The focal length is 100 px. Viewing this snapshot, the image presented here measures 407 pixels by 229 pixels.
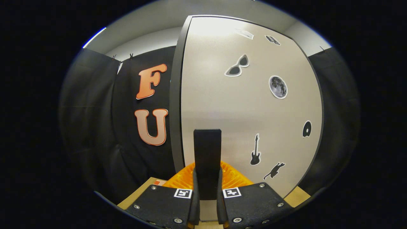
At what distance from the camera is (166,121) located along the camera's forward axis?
0.61 m

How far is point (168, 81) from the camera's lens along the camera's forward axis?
0.63 meters

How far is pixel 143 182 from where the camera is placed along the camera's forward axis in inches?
24.41

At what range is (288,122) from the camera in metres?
0.15

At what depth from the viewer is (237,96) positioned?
0.505ft

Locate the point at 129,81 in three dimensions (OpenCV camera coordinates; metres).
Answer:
(-0.668, -0.367, 0.657)

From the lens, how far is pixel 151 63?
65.9 centimetres

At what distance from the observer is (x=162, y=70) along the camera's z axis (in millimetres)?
646

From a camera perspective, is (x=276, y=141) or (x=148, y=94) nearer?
(x=276, y=141)

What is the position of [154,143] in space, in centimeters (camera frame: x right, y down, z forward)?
(-35.3, 19.3, 62.5)

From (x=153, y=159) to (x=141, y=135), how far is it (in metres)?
0.22

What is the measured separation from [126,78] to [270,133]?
1.06m

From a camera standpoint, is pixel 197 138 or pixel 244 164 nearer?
pixel 197 138

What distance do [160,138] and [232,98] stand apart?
1.990 feet

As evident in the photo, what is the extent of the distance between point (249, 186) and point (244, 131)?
10.3cm

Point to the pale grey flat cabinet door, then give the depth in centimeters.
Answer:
(222, 101), 15.6 centimeters

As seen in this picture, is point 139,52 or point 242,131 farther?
point 139,52

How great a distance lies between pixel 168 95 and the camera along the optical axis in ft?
2.05
